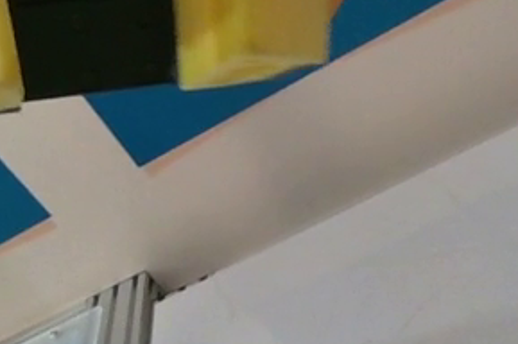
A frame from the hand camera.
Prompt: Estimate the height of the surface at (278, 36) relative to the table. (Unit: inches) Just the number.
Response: 15.4

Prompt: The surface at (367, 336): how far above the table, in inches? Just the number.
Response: 0.0

